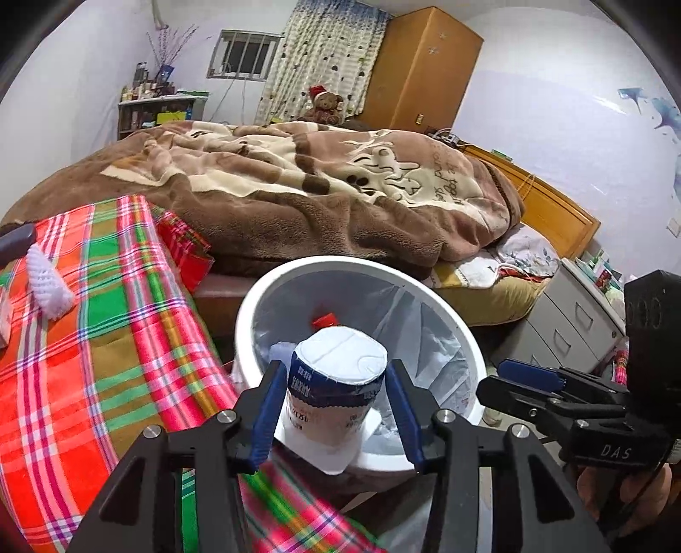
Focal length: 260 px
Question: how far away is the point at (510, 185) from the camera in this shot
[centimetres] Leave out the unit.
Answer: 88.5

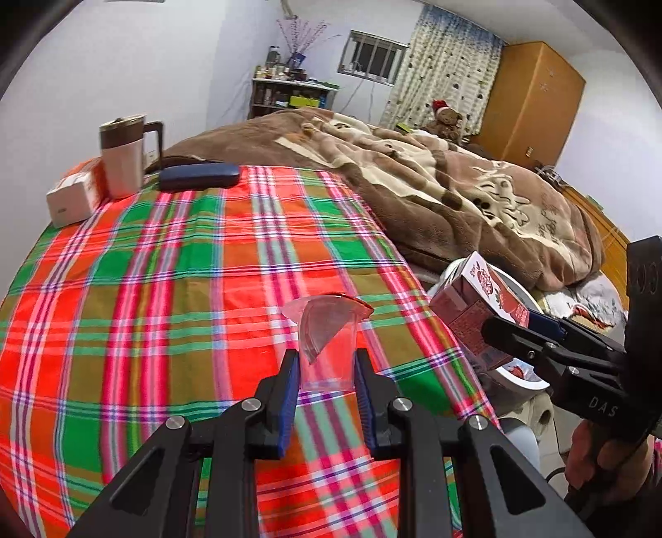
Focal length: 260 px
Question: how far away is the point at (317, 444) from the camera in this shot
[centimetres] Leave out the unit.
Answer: 15.9

